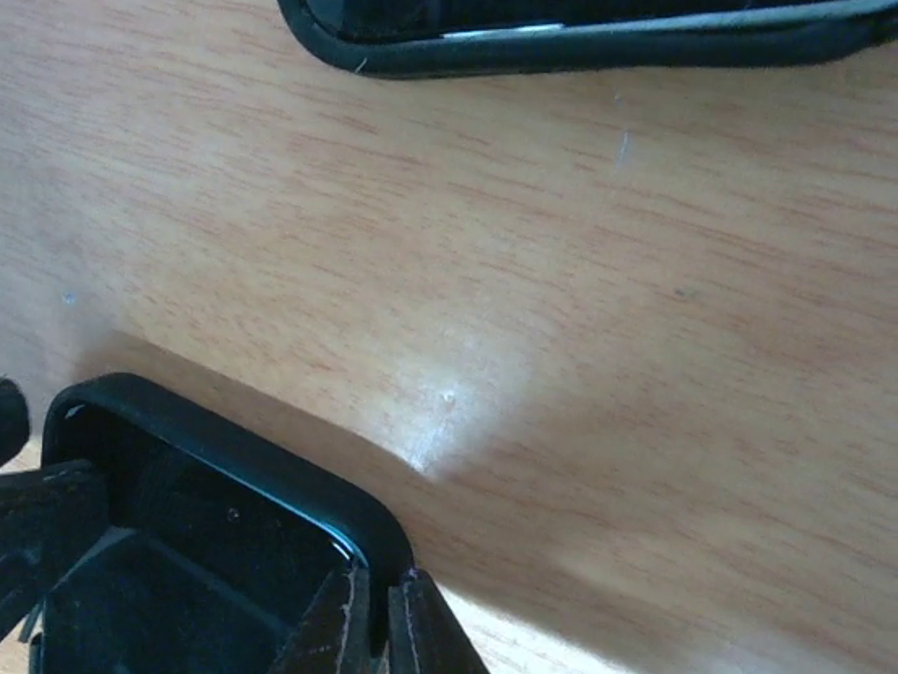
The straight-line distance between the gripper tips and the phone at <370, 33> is 77 mm.
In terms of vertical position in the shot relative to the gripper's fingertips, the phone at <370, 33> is further up.
